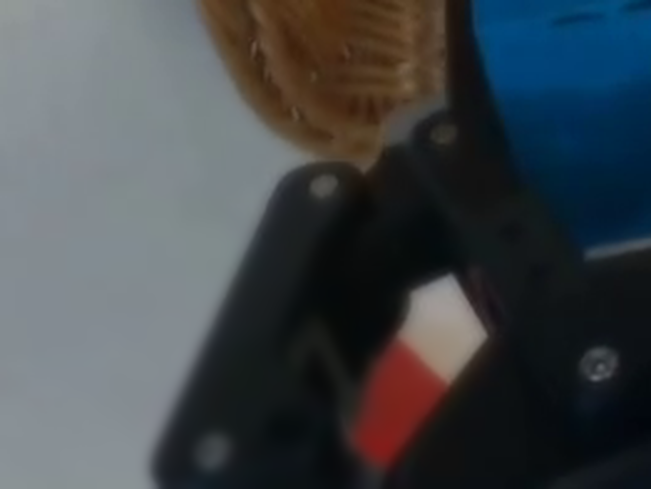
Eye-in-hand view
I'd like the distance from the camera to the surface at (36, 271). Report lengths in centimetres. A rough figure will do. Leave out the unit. 47
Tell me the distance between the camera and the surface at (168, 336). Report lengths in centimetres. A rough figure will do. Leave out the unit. 49
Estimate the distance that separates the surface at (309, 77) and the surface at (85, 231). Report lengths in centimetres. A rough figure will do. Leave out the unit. 14
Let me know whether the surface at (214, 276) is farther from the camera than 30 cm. yes
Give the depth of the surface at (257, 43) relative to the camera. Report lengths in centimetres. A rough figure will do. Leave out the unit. 34
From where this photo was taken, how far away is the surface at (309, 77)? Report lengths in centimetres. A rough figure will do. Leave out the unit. 35
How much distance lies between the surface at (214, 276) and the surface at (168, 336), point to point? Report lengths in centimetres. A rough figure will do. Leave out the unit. 3
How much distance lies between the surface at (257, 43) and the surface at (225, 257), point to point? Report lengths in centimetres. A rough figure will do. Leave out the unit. 14
